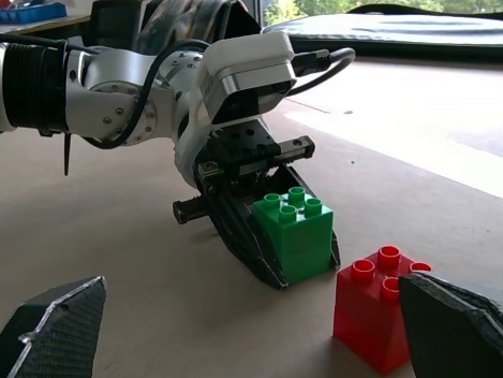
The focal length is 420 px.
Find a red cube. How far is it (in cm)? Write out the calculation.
Pixel: (375, 318)
Opposite edges: (362, 359), (390, 246)
Span in pixels = √((390 - 362)² + (359 - 246)²) = 116 px
Real span ≈ 5.0 cm
Depth = focal length · real span / span in pixels = 420 · 5.0 / 116 = 18.1 cm
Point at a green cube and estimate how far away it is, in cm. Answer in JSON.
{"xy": [296, 237], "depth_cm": 21.5}
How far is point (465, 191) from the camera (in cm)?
28.1
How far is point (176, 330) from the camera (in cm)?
21.0
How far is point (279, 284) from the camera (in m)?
0.22
